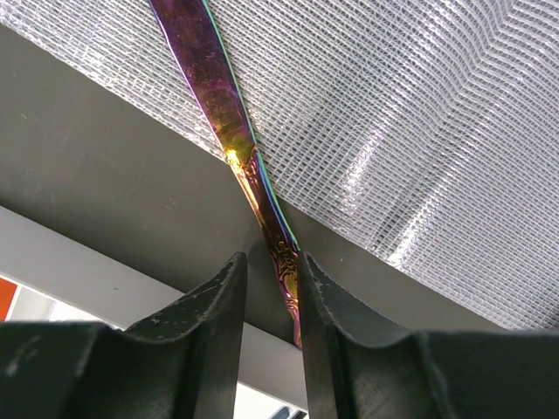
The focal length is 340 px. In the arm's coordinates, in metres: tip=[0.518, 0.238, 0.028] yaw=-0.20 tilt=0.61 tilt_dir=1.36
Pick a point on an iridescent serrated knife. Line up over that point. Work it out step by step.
Iridescent serrated knife: at (187, 22)
Spot straight below the gripper: (271, 255)
Error right in the image ≈ -0.031 m
Error up in the image ≈ 0.094 m
Image right, in the arm's axes = (cos(yaw), sin(yaw)) = (cos(-0.20), sin(-0.20)) = (0.980, -0.199)
Image up, in the arm's axes = (-sin(yaw), cos(yaw)) = (0.199, 0.980)
Move = error right × image right + error up × image up = -0.031 × (0.980, -0.199) + 0.094 × (0.199, 0.980) = (-0.012, 0.098) m
New position = tip + move = (0.518, 0.238) + (-0.012, 0.098) = (0.506, 0.336) m
Distance to move = √((-0.012)² + 0.098²) = 0.099 m
Already lined up (within 0.02 m)? 0.099 ≥ 0.02, so no
